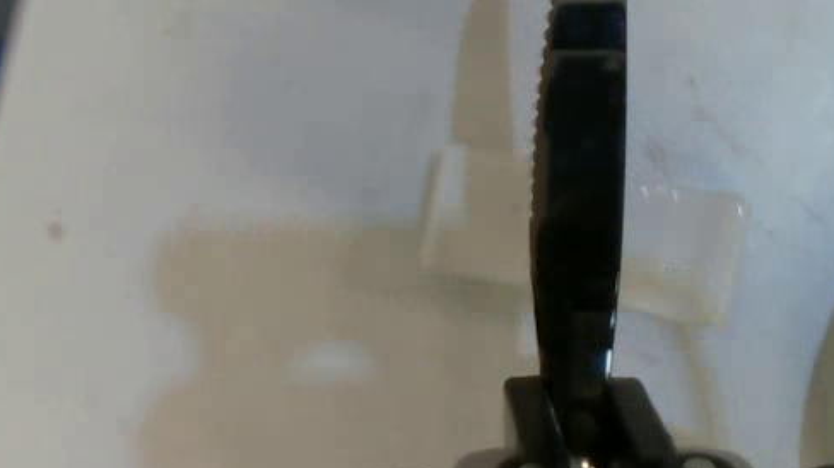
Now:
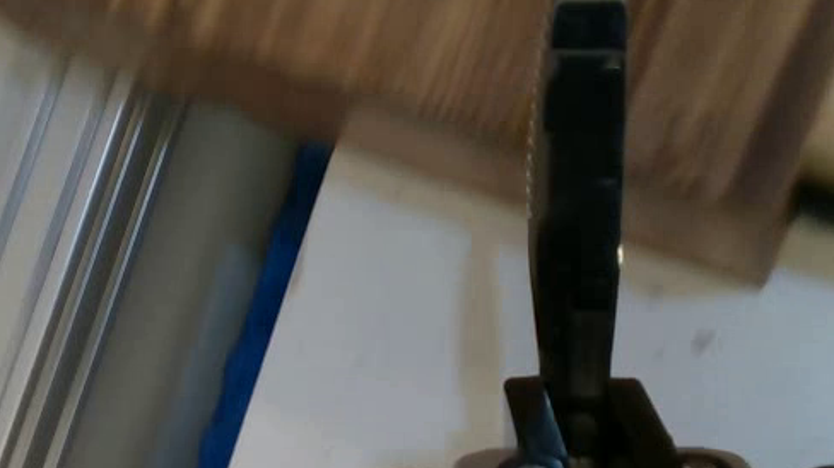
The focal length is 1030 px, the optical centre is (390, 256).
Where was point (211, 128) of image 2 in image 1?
out of view
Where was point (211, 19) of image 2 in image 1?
out of view
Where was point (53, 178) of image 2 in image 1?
out of view
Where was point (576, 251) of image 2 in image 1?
moved
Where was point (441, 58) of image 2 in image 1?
out of view
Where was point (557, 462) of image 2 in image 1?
on the gripper
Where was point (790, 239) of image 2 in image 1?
out of view
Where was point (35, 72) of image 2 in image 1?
out of view
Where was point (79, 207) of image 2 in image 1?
out of view
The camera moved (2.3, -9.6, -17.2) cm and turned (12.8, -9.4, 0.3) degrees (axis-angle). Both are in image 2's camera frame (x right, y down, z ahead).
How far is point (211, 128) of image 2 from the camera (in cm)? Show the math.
In image 1: out of view, so can't triangulate
Depth by eye ≈ 58.4 cm
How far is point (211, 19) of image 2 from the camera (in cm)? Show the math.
In image 1: out of view, so can't triangulate
Depth by eye ≈ 34.3 cm
